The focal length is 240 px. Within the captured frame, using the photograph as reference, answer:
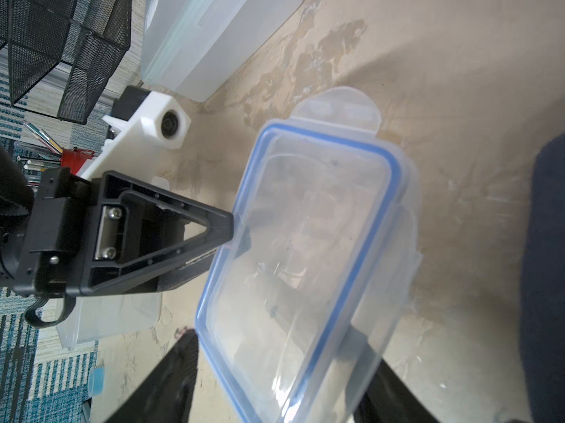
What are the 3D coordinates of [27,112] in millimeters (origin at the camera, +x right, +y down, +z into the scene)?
(-596, -214, 523)

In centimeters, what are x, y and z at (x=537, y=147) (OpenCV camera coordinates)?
(10.6, -2.5, 10.4)

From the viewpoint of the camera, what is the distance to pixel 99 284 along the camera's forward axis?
125 mm

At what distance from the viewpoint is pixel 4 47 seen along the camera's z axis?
47.0 centimetres

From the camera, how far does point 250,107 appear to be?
24.0 cm

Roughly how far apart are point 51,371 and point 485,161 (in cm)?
85.1

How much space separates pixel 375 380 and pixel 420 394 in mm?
75

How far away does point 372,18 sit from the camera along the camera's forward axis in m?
0.160

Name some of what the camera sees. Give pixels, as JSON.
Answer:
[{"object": "lid", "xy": [306, 235]}]

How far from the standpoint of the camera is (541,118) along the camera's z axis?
104 mm

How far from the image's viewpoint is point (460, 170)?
0.121m

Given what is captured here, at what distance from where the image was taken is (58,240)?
0.122 meters

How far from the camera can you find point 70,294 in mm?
126

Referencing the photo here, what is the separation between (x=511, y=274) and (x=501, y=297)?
0.033 ft

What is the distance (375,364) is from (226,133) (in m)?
0.244

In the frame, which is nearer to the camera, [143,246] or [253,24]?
[143,246]

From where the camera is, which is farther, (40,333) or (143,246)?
(40,333)

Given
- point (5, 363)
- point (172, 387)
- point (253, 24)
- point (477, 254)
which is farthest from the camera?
point (5, 363)
